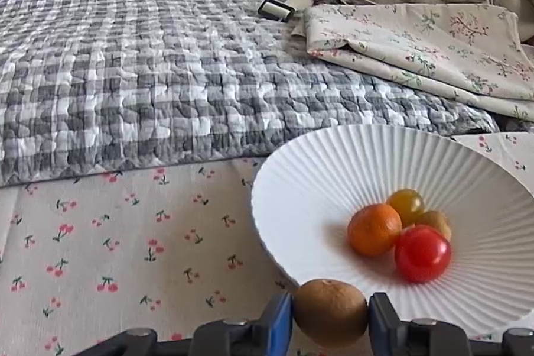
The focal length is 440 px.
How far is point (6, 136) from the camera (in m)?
0.30
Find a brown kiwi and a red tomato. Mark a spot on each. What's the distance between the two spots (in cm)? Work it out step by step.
Brown kiwi: pixel (329, 313), depth ≈ 13.9 cm
Red tomato: pixel (423, 253), depth ≈ 27.5 cm
Difference in the image plane ≈ 5.9 cm
Depth difference = 27.5 - 13.9 = 13.6 cm
Distance = √(difference in the image plane² + depth difference²) = √(5.9² + 13.6²) = 14.8 cm
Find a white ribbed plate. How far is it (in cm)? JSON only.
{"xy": [508, 209], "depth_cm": 32.3}
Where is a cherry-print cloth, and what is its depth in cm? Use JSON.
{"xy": [42, 251], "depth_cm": 26.3}
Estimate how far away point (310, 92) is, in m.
0.41
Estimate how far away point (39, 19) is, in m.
0.49
